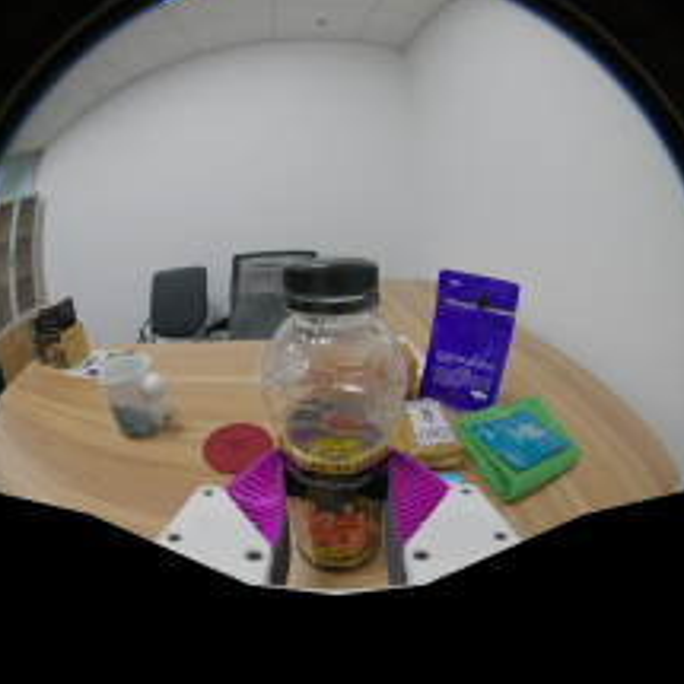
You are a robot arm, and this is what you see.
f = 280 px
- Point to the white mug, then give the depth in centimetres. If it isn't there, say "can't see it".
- column 132, row 392, 27 cm
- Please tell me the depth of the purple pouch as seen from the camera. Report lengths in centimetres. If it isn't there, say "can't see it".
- 36 cm.
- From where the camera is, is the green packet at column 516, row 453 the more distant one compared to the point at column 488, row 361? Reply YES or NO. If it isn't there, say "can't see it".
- NO.
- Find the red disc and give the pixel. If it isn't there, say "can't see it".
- column 237, row 450
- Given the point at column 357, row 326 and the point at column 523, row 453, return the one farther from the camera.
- The point at column 523, row 453.
